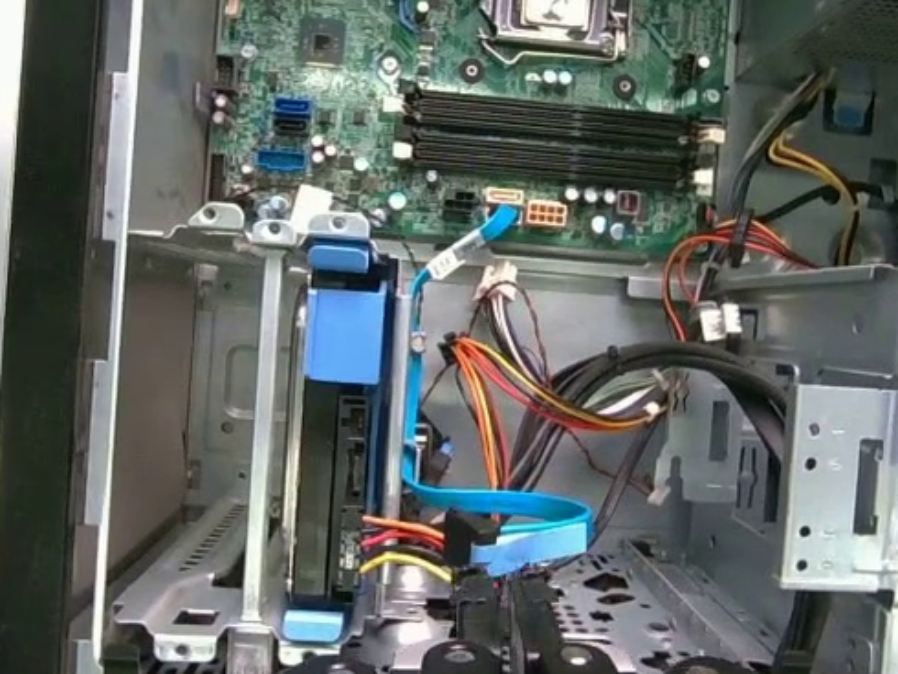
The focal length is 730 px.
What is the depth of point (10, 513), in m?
0.187
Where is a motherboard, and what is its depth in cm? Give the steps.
Pixel: (446, 50)
Edges: (220, 32), (724, 72)
Span in pixels = sqrt((724 - 220)^2 + (72 - 32)^2) = 506 px
Actual span ≈ 24.7 cm
Depth = focal length * actual span / span in pixels = 730 * 24.7 / 506 = 35.6 cm
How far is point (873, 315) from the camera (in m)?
0.234
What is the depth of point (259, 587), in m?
0.212
